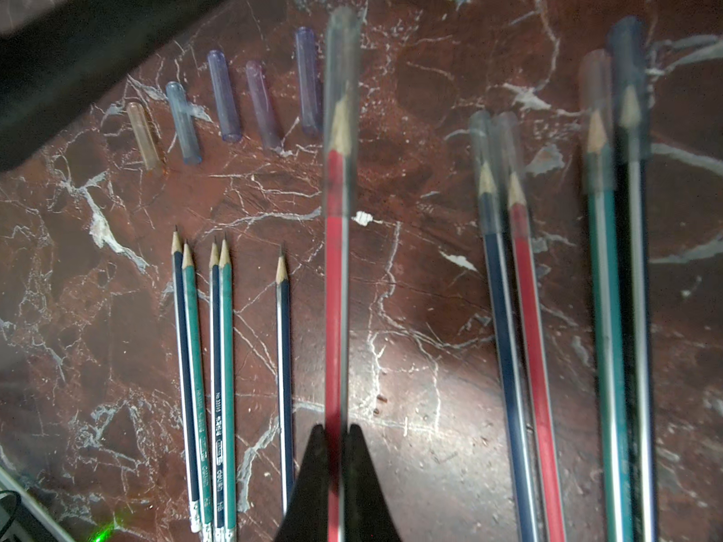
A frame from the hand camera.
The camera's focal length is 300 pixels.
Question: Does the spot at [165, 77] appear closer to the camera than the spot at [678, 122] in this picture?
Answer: no

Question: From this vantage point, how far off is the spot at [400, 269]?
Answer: 0.149 m

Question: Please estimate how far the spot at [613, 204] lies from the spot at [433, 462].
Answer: 0.127 m

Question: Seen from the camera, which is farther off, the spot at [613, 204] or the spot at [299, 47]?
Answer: the spot at [299, 47]

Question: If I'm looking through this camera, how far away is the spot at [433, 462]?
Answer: 0.150 m

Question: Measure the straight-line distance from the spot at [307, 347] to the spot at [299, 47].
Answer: 0.148 m

